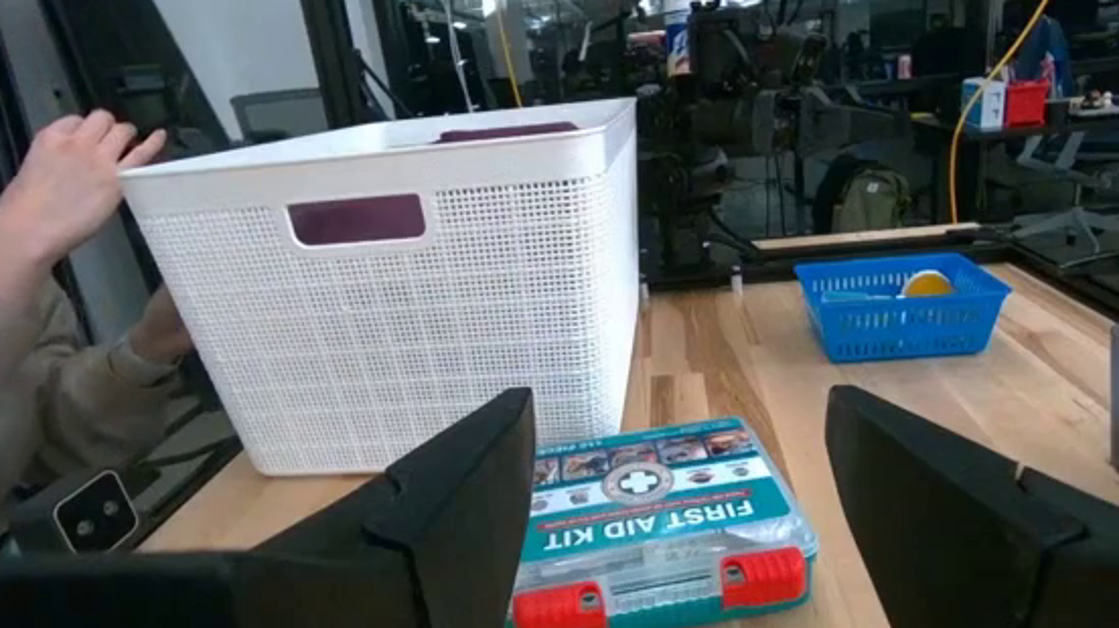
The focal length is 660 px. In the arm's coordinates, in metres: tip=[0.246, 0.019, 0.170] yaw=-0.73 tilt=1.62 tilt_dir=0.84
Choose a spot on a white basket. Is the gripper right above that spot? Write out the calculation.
White basket: at (363, 337)
Where the gripper would land: below the picture
Gap right in the picture ≈ -0.187 m
Gap up in the picture ≈ 0.285 m
Picture right, in the arm's axes = (cos(yaw), sin(yaw)) = (cos(-0.73), sin(-0.73)) = (0.745, -0.667)
Picture up, in the arm's axes = (-sin(yaw), cos(yaw)) = (0.667, 0.745)
Move = gap right * picture right + gap up * picture up = -0.187 * (0.745, -0.667) + 0.285 * (0.667, 0.745) = (0.051, 0.337) m
New position = tip + move = (0.246, 0.019) + (0.051, 0.337) = (0.297, 0.356) m
Distance to move = sqrt(0.051^2 + 0.337^2) = 0.341 m
Lined up (within 0.02 m)? 0.341 >= 0.02, so no
